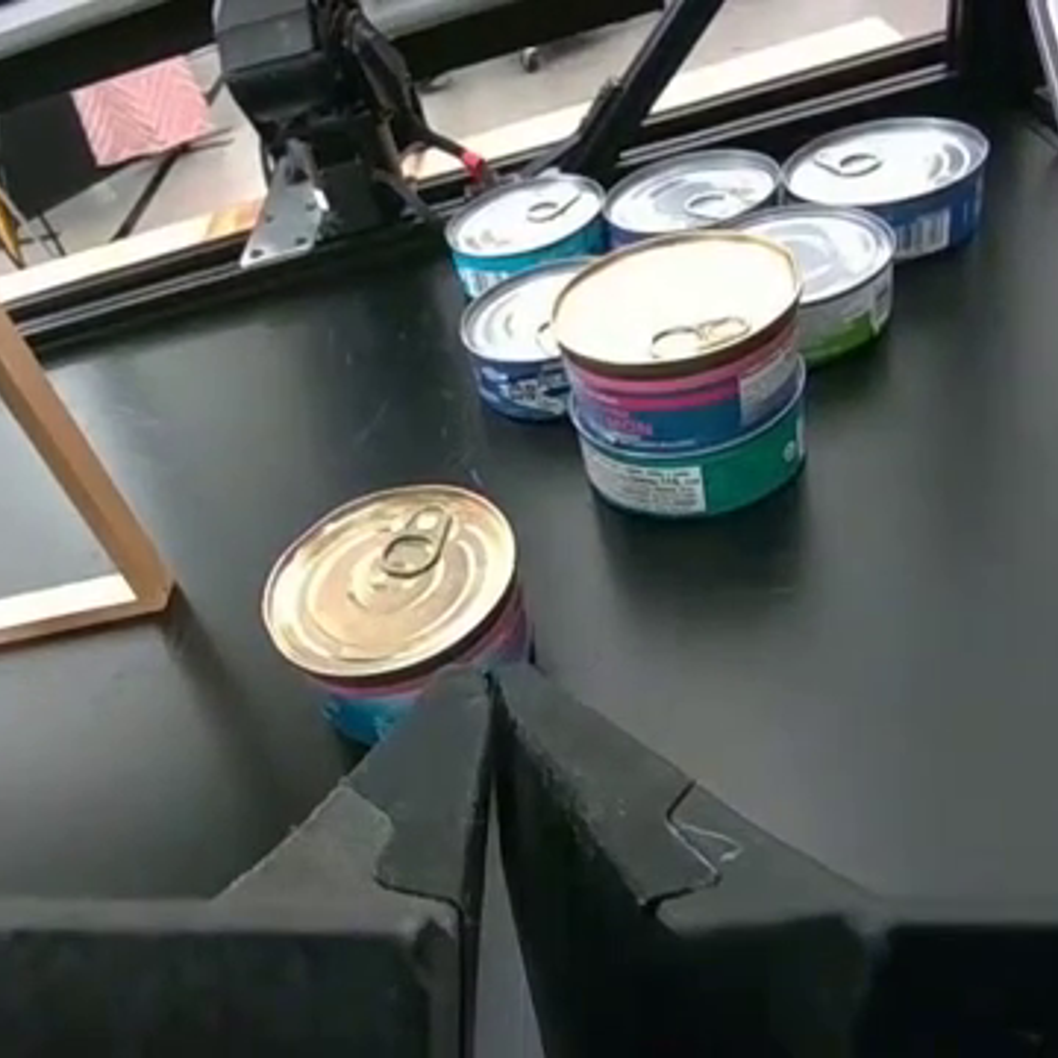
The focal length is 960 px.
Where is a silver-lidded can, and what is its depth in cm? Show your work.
Position in the image: (697, 189)
Endpoints: (607, 210), (779, 173)
Span in the image = √((779 − 607)² + (210 − 173)²) = 176 px
Actual span ≈ 8.4 cm
Distance = focal length × actual span ÷ span in the image = 960 × 8.4 ÷ 176 = 45.8 cm
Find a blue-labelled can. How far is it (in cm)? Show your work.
Position in the image: (527, 224)
Endpoints: (453, 253), (600, 201)
Span in the image = √((600 − 453)² + (253 − 201)²) = 156 px
Actual span ≈ 8.1 cm
Distance = focal length × actual span ÷ span in the image = 960 × 8.1 ÷ 156 = 49.8 cm
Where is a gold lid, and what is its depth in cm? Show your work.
Position in the image: (389, 583)
Endpoints: (273, 640), (507, 523)
Span in the image = √((507 − 273)² + (640 − 523)²) = 262 px
Actual span ≈ 8.5 cm
Distance = focal length × actual span ÷ span in the image = 960 × 8.5 ÷ 262 = 31.1 cm
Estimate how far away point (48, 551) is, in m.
0.468
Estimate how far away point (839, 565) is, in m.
0.315
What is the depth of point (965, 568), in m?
0.299
